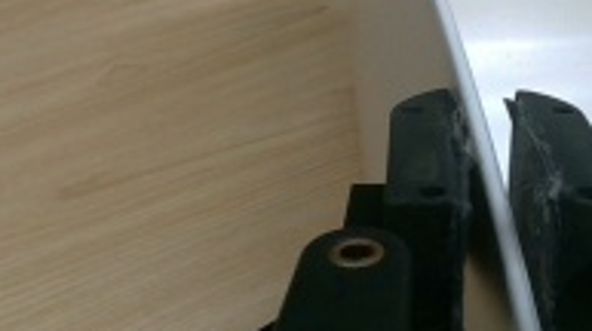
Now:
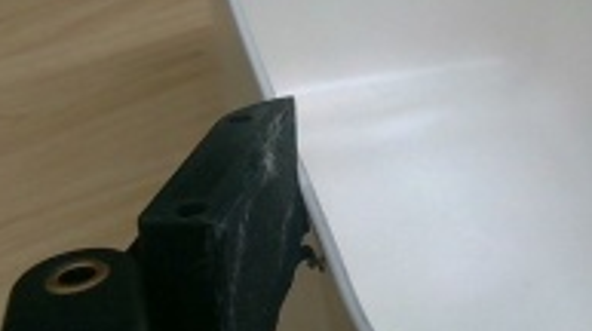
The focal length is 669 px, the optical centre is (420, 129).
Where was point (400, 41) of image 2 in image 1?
[542, 7]
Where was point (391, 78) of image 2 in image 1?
[528, 47]
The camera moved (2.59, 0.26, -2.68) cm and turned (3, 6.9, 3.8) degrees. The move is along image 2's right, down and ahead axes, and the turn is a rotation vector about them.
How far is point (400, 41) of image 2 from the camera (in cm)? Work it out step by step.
In image 1: (542, 7)
Lens distortion: small
Corrected for the turn = (542, 7) rotated by (-3, -6.9, -3.8) degrees = (453, 39)
Shift in x = 453 − 400 = 53 px
Pixels from centre = 453 − 420 = 33 px
Depth = (focal length × move right − pixels from centre × move ahead) / shift = (669 × 2.59 − 33 × (-2.68)) / 53 = (1732.71 − (-88.44)) / 53 = 1821.15 / 53 = 34.4 cm
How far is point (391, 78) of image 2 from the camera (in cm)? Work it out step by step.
In image 1: (528, 47)
Lens distortion: small
Corrected for the turn = (528, 47) rotated by (-3, -6.9, -3.8) degrees = (442, 79)
Shift in x = 442 − 391 = 51 px
Pixels from centre = 442 − 420 = 22 px
Depth = (focal length × move right − pixels from centre × move ahead) / shift = (669 × 2.59 − 22 × (-2.68)) / 51 = (1732.71 − (-58.96)) / 51 = 1791.67 / 51 = 35.1 cm
